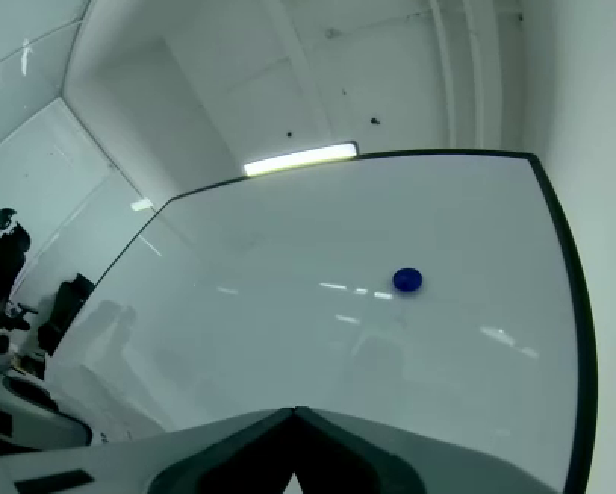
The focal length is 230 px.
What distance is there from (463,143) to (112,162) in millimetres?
3734

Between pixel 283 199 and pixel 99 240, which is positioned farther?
pixel 99 240

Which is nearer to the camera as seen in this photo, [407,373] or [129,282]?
[407,373]

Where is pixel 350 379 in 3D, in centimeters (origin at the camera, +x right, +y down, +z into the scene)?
(3.9, 11.4, 17.6)

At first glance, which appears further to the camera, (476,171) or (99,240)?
(99,240)

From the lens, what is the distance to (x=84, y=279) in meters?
1.894

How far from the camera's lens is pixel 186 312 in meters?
0.333

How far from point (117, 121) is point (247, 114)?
5.363 feet

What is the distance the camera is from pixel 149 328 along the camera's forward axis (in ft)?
1.139

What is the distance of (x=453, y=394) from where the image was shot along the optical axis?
0.136m

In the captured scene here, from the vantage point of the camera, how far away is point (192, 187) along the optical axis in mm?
3150

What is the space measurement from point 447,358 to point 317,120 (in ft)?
8.243

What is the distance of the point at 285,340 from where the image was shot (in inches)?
9.11

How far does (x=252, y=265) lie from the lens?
354mm

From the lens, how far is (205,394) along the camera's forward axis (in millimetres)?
211

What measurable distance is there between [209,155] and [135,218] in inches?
54.42

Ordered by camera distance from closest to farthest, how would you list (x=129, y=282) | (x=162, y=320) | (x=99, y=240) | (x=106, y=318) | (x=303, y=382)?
1. (x=303, y=382)
2. (x=162, y=320)
3. (x=106, y=318)
4. (x=129, y=282)
5. (x=99, y=240)

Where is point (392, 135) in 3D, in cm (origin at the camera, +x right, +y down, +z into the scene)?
(84.5, -113.8, 222.5)

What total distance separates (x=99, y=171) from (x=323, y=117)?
104.27 inches

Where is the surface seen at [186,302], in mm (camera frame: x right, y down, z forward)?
(-209, 89, 355)

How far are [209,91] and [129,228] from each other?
2037 mm

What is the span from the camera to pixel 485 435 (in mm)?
105

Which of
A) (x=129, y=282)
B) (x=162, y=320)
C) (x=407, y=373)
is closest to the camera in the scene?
(x=407, y=373)
